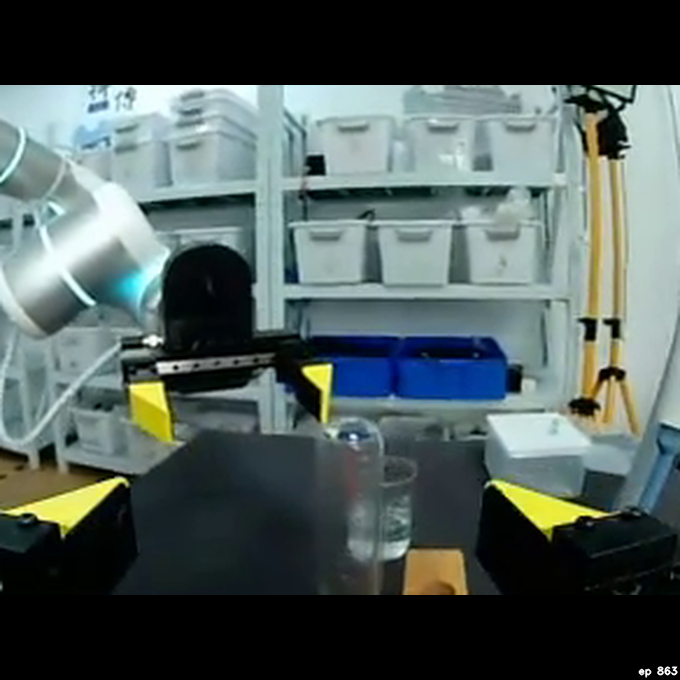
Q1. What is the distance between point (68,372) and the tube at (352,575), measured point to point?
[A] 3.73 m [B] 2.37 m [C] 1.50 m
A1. B

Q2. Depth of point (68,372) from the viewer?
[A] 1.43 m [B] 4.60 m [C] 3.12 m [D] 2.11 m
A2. D

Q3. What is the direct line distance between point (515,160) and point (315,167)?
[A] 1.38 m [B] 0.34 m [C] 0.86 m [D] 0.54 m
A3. C

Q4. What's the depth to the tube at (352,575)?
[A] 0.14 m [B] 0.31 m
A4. A

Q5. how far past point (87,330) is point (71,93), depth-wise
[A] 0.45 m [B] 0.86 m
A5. A

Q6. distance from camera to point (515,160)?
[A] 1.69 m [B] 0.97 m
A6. A

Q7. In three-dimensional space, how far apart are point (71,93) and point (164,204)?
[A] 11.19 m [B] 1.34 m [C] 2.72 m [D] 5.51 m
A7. B

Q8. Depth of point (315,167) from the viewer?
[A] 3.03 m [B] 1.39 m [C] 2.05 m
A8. C

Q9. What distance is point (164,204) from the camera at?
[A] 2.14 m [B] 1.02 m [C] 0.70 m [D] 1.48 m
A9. A

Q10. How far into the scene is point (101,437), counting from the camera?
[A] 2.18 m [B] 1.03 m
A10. A

